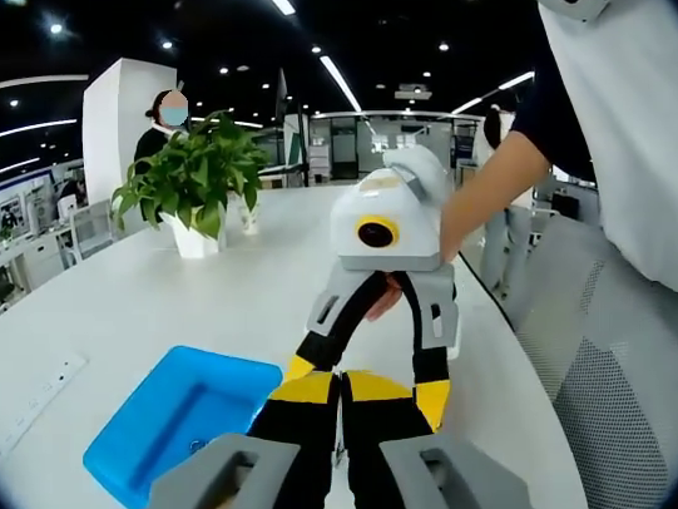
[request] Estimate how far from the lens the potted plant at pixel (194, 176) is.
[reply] Looks like 42.9 centimetres.
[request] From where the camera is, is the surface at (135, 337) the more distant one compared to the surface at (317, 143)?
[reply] No.
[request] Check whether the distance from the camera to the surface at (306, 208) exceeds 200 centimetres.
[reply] No.
